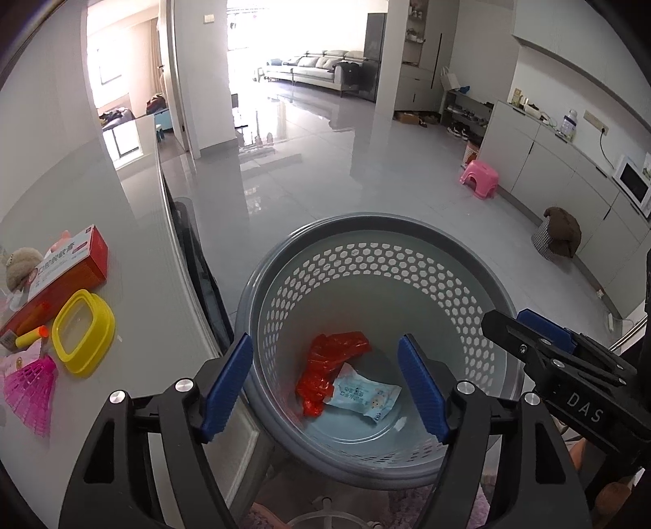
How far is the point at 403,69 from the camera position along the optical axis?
2.297m

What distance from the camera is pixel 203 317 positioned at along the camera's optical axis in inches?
6.44

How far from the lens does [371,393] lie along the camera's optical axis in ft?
1.148

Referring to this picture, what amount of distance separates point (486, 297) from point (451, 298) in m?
0.051

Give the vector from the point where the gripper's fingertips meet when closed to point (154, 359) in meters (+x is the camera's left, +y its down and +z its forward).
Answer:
(0.117, 0.024, 0.002)

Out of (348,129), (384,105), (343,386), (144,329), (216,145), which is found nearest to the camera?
(144,329)

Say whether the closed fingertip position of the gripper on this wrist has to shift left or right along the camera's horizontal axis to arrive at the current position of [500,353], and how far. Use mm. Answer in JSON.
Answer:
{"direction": "right", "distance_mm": 177}

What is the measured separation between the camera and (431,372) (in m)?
0.082

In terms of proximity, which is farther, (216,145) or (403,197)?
(216,145)

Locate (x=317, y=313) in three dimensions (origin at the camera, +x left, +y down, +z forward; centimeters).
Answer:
(1.3, 5.6, 33.5)

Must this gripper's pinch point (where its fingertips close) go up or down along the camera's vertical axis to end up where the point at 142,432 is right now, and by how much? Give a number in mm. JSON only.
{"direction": "down", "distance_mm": 19}

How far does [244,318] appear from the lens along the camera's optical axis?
0.576 ft

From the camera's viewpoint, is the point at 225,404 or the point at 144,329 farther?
the point at 144,329

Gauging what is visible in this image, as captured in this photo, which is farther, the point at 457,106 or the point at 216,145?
the point at 457,106

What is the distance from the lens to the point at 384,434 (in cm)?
32.9

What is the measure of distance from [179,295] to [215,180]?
5.785 feet

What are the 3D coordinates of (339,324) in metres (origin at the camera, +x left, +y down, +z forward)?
(-0.018, 0.076, 0.364)

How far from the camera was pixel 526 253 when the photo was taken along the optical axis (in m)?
1.335

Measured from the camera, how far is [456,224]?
56.81 inches

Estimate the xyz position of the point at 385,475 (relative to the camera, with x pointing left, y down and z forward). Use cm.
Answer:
(-3.6, 12.3, 11.1)

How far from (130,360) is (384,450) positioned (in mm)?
332

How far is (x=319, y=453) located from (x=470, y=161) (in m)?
2.690

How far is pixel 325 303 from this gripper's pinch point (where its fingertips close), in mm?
200

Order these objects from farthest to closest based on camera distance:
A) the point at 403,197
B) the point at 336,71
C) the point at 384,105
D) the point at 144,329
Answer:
1. the point at 336,71
2. the point at 384,105
3. the point at 403,197
4. the point at 144,329

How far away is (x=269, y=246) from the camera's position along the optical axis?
122.3cm

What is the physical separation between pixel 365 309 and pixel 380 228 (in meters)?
0.129

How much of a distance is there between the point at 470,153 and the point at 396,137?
2.692 feet
